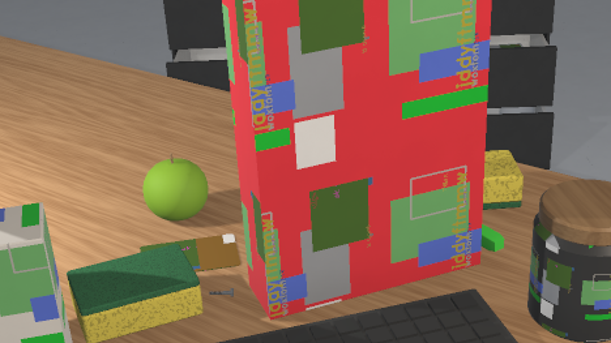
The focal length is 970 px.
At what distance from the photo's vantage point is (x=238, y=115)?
725mm

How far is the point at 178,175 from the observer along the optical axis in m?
0.886

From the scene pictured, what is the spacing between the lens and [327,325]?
733mm

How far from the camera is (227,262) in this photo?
846mm

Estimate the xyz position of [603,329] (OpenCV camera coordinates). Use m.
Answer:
(0.216, 0.115, 0.714)

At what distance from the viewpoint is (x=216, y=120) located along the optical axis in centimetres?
111.3

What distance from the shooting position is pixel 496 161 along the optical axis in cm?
91.8

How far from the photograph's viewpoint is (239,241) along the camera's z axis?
0.877m

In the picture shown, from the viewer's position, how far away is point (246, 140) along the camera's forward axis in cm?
71.9

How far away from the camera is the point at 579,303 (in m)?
0.706

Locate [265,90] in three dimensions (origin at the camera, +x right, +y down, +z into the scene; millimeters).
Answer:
(-28, -56, 682)
